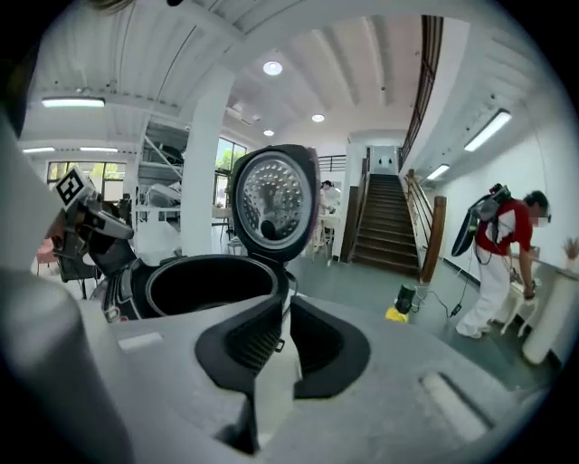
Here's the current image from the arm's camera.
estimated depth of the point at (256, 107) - 431 cm
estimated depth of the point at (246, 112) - 459 cm
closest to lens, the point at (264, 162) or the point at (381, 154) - the point at (264, 162)
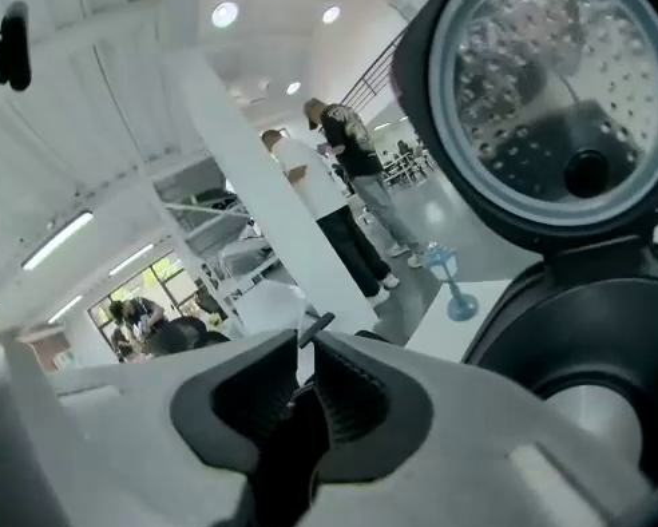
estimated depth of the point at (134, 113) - 103 cm
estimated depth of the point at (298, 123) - 590 cm
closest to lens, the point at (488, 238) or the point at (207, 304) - the point at (488, 238)
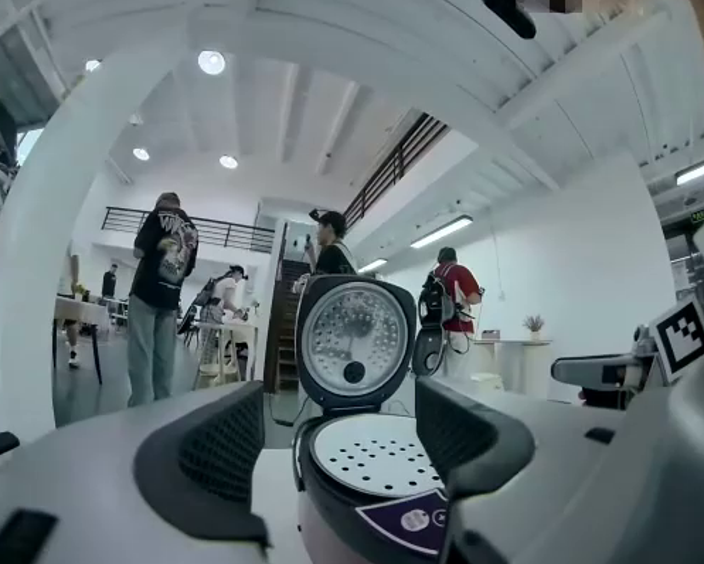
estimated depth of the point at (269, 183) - 556 cm
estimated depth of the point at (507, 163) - 188 cm
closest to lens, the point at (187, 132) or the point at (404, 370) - the point at (404, 370)
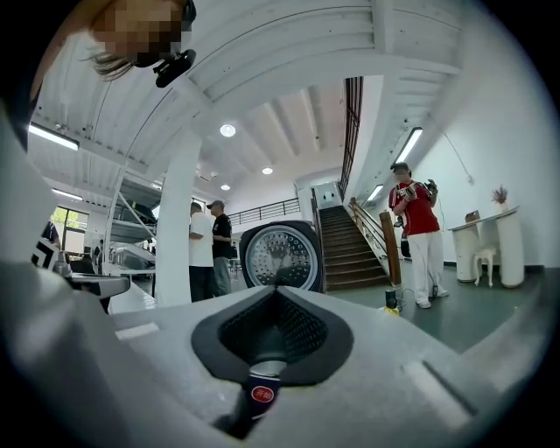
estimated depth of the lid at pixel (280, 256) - 40 cm
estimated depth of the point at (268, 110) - 366 cm
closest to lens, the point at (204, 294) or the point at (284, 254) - the point at (284, 254)
